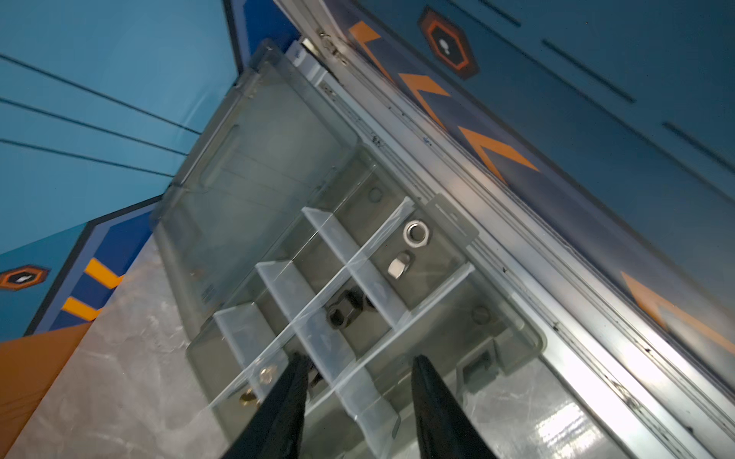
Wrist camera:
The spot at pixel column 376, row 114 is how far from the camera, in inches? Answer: 12.7 inches.
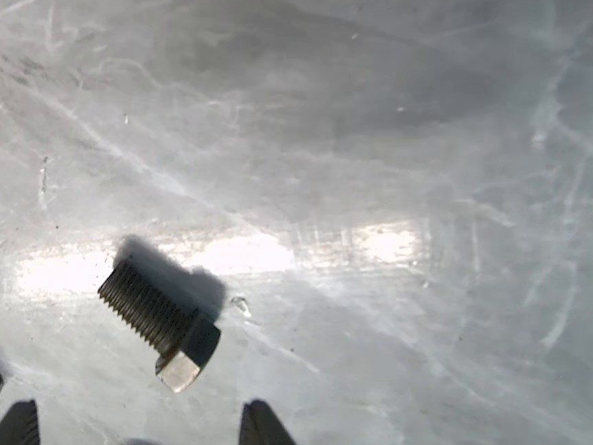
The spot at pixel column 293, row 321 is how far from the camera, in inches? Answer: 6.6 inches.
